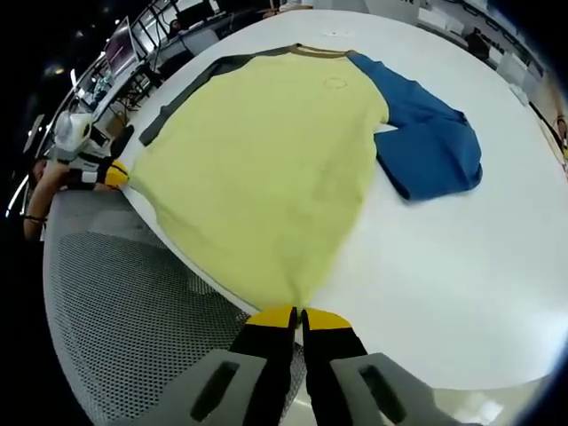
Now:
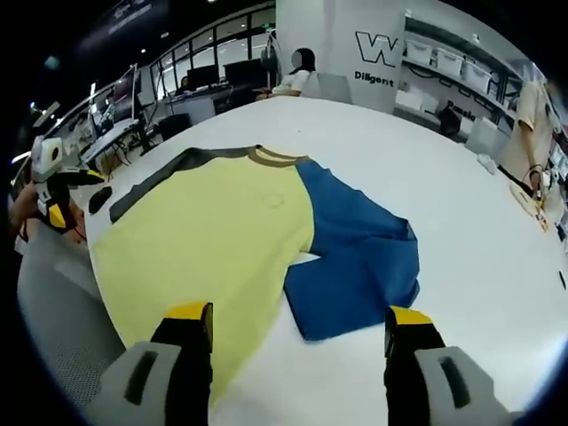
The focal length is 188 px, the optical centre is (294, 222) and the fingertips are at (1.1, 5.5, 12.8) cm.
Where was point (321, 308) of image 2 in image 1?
[415, 171]
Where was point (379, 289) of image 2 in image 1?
[456, 161]
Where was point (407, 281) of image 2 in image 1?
[473, 160]
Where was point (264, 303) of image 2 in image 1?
[360, 167]
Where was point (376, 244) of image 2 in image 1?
[444, 123]
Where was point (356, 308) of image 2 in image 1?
[442, 174]
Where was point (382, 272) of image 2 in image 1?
[454, 148]
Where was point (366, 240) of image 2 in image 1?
[433, 118]
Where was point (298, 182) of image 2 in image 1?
[356, 69]
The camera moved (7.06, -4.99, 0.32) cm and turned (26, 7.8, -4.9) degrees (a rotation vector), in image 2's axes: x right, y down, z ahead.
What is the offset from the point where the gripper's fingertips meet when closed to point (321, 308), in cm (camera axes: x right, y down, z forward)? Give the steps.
Same point in image 1: (415, 171)
Lens distortion: too large to triangulate
Depth by eye ≈ 16.8 cm
Right of the camera ≈ 2.7 cm
Down from the camera ≈ 8.5 cm
From the fingertips = (right, down, depth) - fingertips = (2.7, 8.5, 16.8) - (1.1, 5.5, 12.8) = (1.6, 3.0, 4.0) cm
Would closing now pinch that exact spot? no
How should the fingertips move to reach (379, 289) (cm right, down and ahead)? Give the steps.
Same point in image 1: (456, 161)
Lens distortion: too large to triangulate
Depth by eye ≈ 17.3 cm
Right of the camera ≈ 8.9 cm
Down from the camera ≈ 7.1 cm
From the fingertips = (right, down, depth) - fingertips = (8.9, 7.1, 17.3) - (1.1, 5.5, 12.8) = (7.8, 1.6, 4.5) cm
Would closing now pinch that exact spot? no
